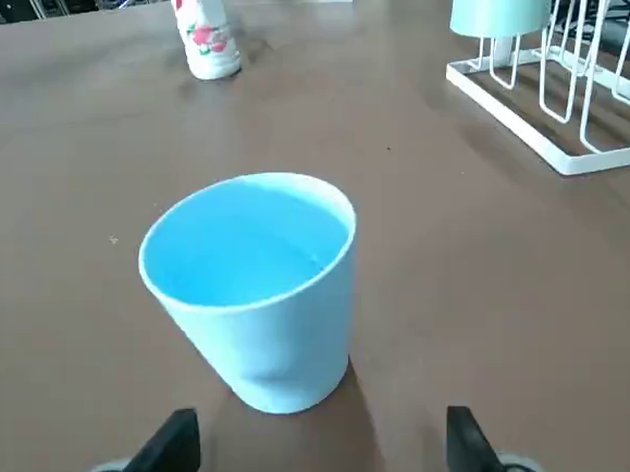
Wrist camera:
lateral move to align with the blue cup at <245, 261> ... 40mm to the left
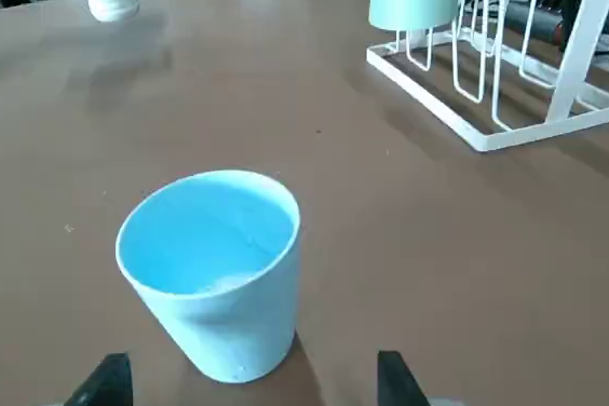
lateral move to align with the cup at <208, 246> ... 29mm to the left
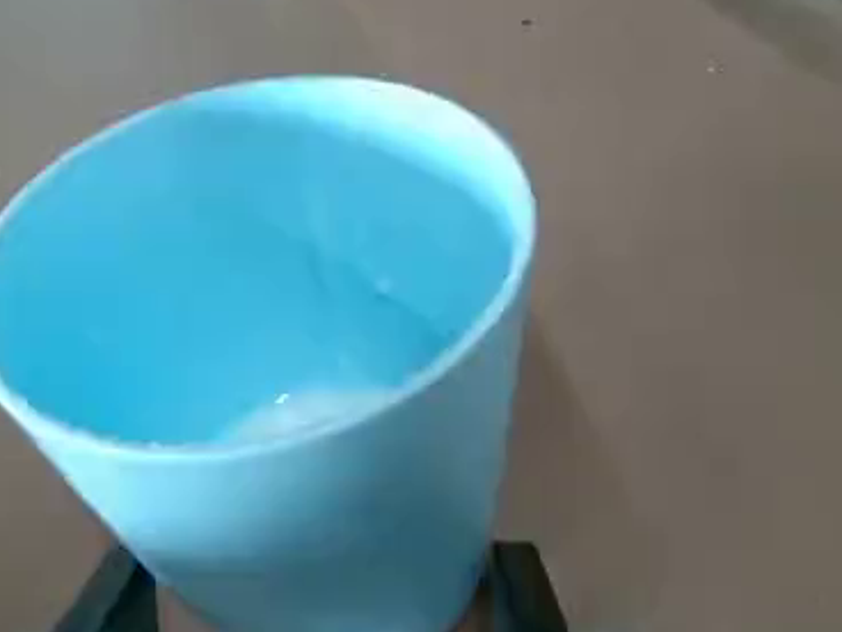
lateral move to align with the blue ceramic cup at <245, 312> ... 16mm to the left
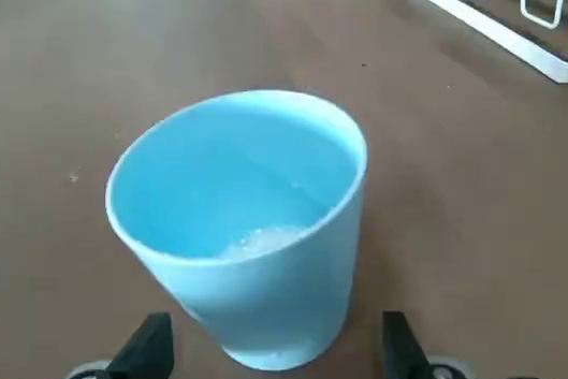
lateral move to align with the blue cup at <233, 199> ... 20mm to the left
